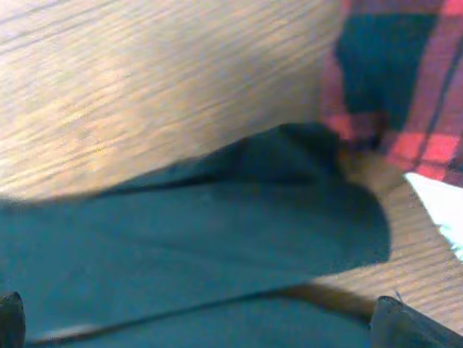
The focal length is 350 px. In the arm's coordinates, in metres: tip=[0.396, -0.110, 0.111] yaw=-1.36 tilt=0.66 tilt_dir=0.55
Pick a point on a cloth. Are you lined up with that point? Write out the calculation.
Cloth: pixel (435, 81)
Going straight down, the gripper lands at: (247, 290)
Error right in the picture ≈ 0.090 m
Error up in the picture ≈ 0.095 m
Picture right, in the arm's axes = (cos(yaw), sin(yaw)) = (cos(-1.36), sin(-1.36)) = (0.209, -0.978)
Picture up, in the arm's axes = (-sin(yaw), cos(yaw)) = (0.978, 0.209)
Move = error right * picture right + error up * picture up = 0.090 * (0.209, -0.978) + 0.095 * (0.978, 0.209) = (0.112, -0.068) m
New position = tip + move = (0.396, -0.110) + (0.112, -0.068) = (0.508, -0.178) m
Distance to move = sqrt(0.112^2 + (-0.068)^2) = 0.131 m
Lined up (within 0.02 m)? 0.131 >= 0.02, so no
